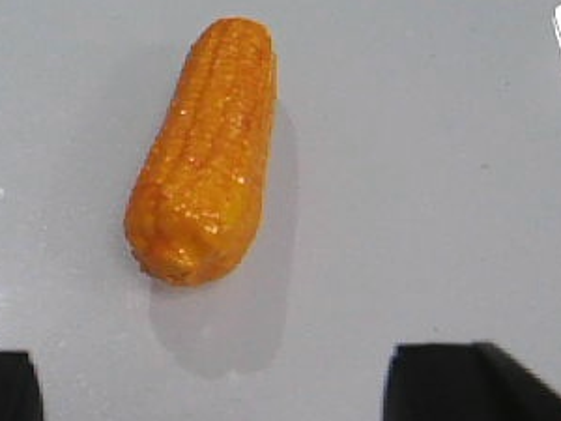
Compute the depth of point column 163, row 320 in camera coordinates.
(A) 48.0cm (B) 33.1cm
B
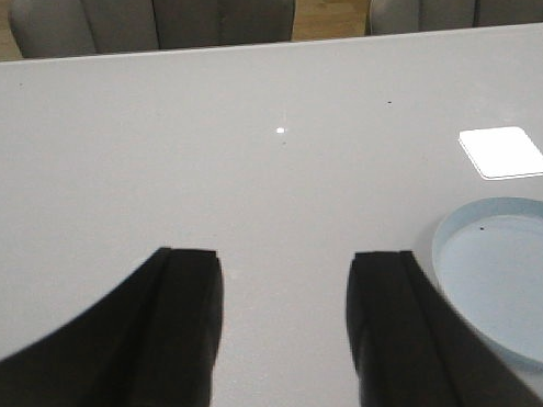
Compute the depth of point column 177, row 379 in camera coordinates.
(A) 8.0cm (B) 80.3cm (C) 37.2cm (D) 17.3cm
A
